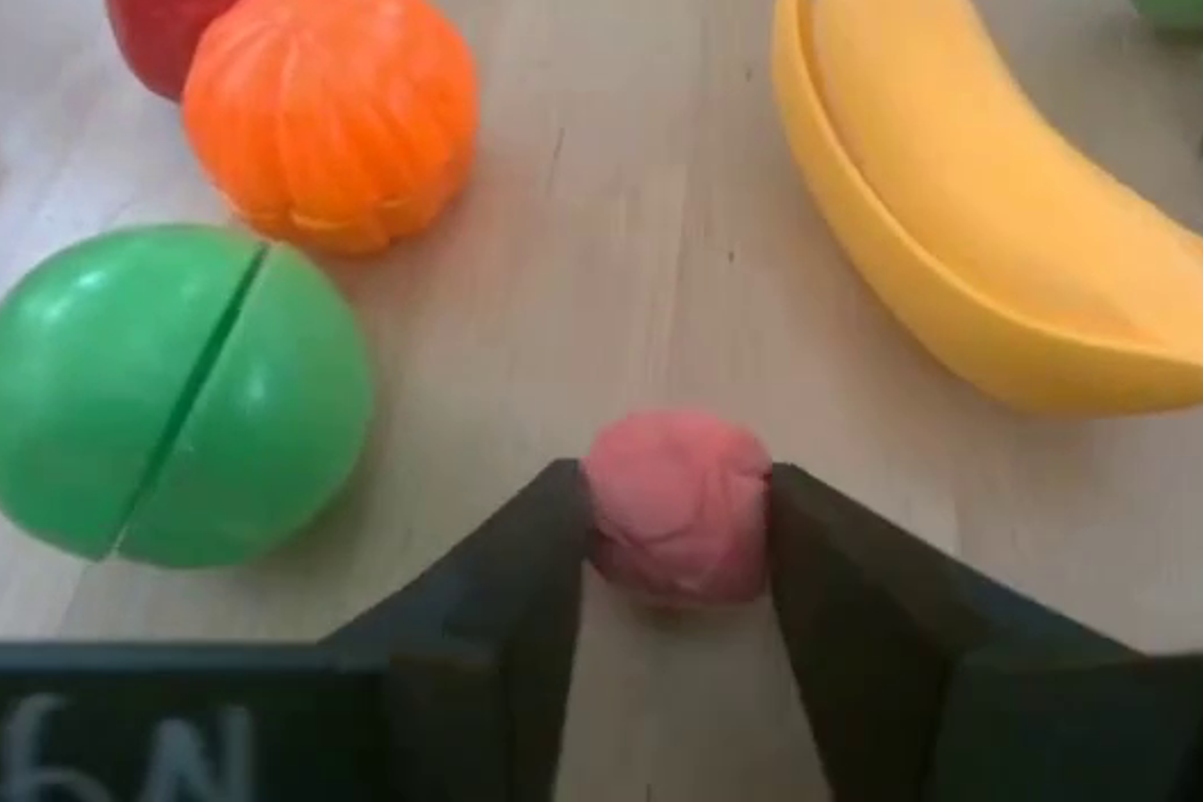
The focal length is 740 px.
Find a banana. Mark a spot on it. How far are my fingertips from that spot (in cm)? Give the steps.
Where the fingertips would meet: at (679, 517), depth ≈ 10.9 cm
Banana: at (1081, 308), depth ≈ 9.2 cm
Forward = object depth − fingertip depth = 9.2 − 10.9 = -1.7 cm
Right of the fingertips ≈ 4.9 cm
Down from the fingertips ≈ -2.9 cm
Distance = √(forward² + right² + down²) = √((-1.7)² + 4.9² + (-2.9)²) = 5.9 cm
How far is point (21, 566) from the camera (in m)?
0.13
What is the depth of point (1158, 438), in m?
0.12
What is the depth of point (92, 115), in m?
0.17
